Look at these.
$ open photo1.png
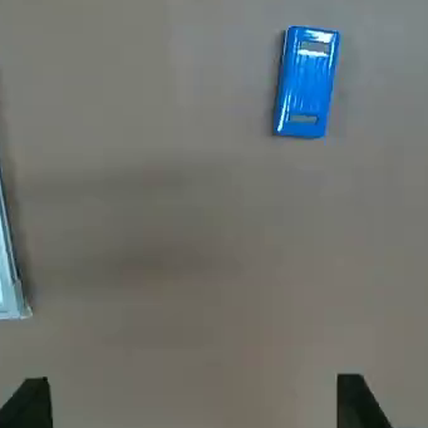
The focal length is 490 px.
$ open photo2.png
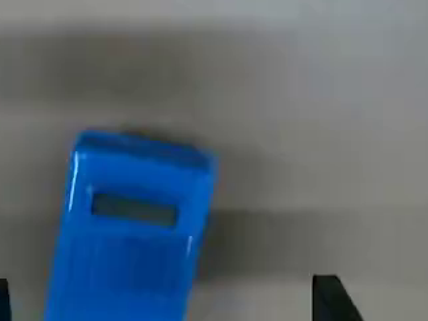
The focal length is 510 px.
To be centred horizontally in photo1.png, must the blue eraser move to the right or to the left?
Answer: Left.
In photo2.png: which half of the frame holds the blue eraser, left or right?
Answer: Left.
